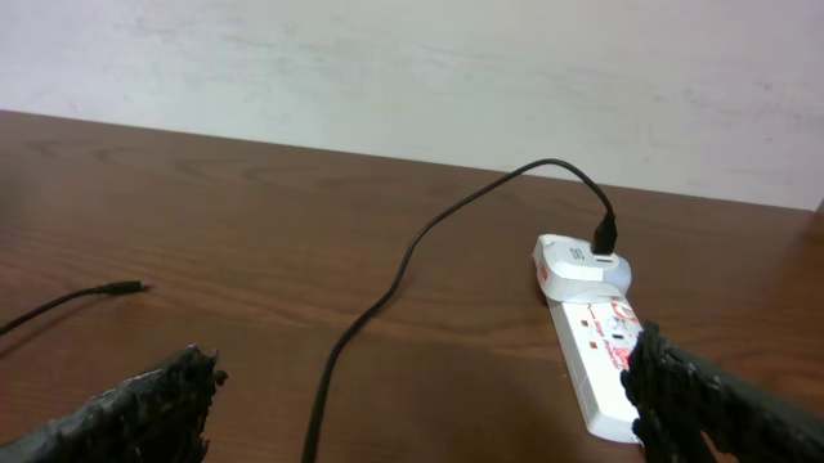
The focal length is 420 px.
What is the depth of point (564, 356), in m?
0.316
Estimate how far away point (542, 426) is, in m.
0.266
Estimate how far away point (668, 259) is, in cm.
44.2
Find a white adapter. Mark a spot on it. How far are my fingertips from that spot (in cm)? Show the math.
Where the fingertips would meet: at (407, 382), depth ≈ 9.5 cm
White adapter: at (585, 281), depth ≈ 32.4 cm
Forward = object depth - fingertip depth = 32.4 - 9.5 = 22.9 cm
Right of the fingertips ≈ 13.8 cm
Down from the fingertips ≈ 0.5 cm
Distance = √(forward² + right² + down²) = √(22.9² + 13.8² + 0.5²) = 26.7 cm
